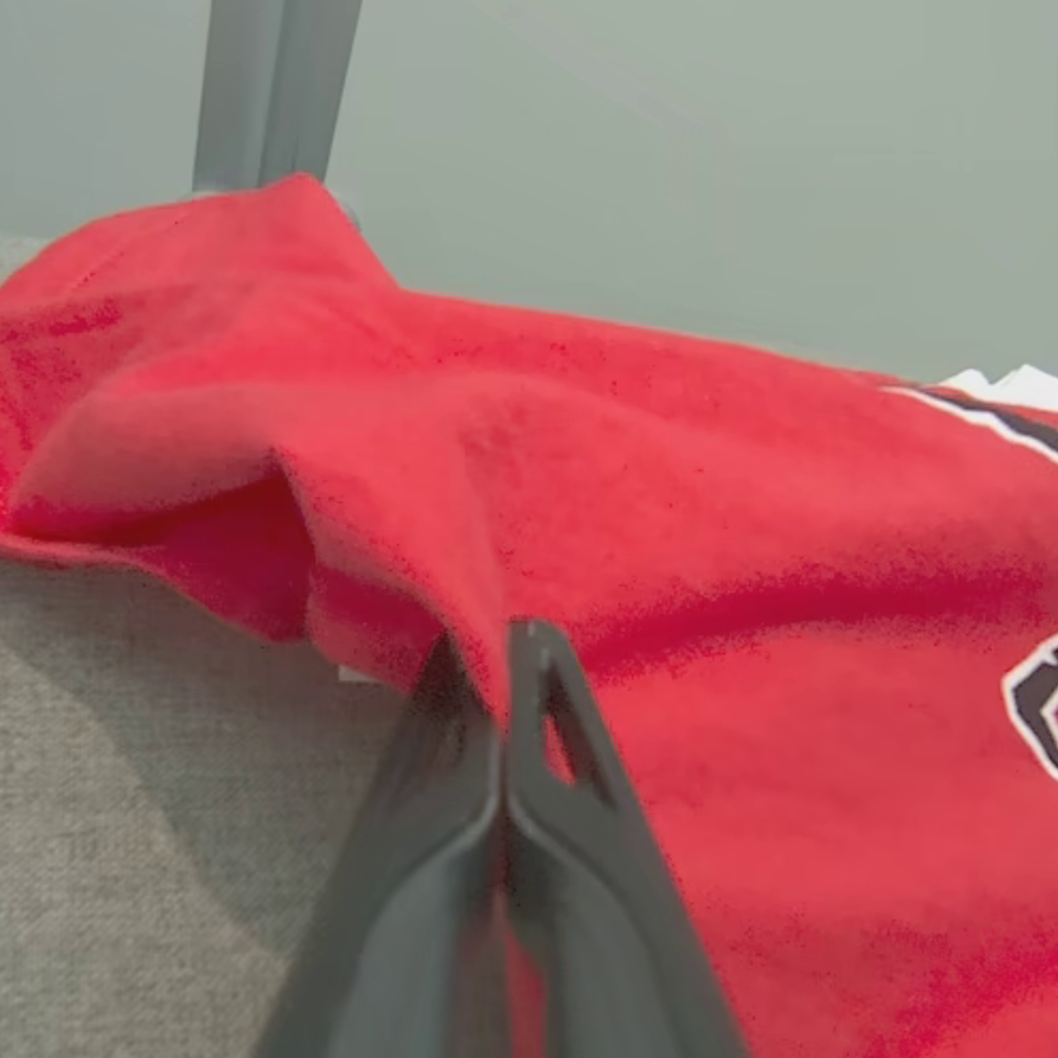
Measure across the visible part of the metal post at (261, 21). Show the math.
Real size ≈ 6.9 cm
Edge pixels: (209, 15), (355, 32)
Size in the image = √((355 - 209)² + (32 - 15)²) = 147 px
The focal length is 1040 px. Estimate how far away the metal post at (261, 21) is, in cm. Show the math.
Distance = focal length × real size / size in the image = 1040 × 6.9 / 147 = 48.8 cm
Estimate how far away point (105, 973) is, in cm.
12.1
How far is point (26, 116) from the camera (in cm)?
48.4
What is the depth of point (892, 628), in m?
0.166
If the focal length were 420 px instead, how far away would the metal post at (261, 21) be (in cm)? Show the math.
Distance = focal length × real size / size in the image = 420 × 6.9 / 147 = 19.7 cm
